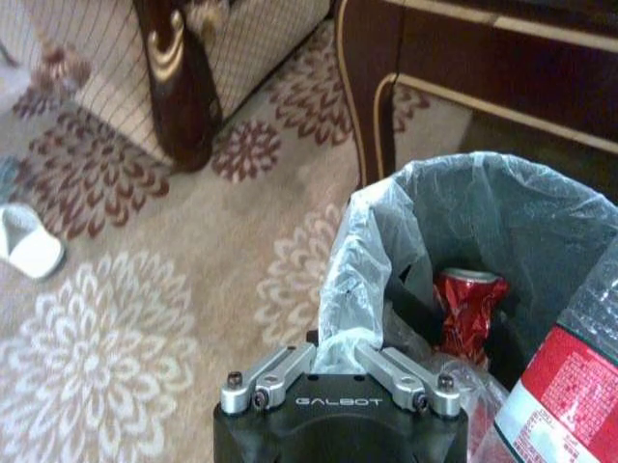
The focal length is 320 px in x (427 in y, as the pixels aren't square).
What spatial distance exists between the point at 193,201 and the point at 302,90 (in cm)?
50.3

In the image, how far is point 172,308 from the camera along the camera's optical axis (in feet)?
2.463

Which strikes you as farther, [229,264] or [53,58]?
[229,264]

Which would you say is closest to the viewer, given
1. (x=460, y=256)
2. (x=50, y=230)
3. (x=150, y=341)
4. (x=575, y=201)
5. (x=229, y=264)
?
(x=575, y=201)

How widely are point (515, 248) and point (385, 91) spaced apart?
382 millimetres

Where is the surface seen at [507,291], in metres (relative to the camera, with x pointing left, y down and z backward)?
(-0.170, 0.038, -0.272)

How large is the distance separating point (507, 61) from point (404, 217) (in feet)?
1.052

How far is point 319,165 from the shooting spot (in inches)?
37.62

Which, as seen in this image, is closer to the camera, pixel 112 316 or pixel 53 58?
pixel 53 58

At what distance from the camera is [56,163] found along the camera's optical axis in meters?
1.061

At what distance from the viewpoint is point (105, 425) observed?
62.6 centimetres

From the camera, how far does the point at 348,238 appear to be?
8.57 inches

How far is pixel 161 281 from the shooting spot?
0.792 m

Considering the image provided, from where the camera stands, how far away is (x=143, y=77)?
775mm

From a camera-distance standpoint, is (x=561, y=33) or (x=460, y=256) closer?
(x=460, y=256)

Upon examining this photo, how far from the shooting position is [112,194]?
3.165ft

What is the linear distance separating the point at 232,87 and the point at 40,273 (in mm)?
652

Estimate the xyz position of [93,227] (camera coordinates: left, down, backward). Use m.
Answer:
(0.638, -0.016, -0.901)

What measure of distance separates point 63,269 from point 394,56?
91.3cm

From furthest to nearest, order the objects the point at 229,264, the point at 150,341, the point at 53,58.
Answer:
1. the point at 229,264
2. the point at 150,341
3. the point at 53,58

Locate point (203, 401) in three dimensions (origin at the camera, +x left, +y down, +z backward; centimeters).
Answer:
(22.4, 25.6, -63.6)

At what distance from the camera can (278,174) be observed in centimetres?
94.9

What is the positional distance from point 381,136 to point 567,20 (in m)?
0.310
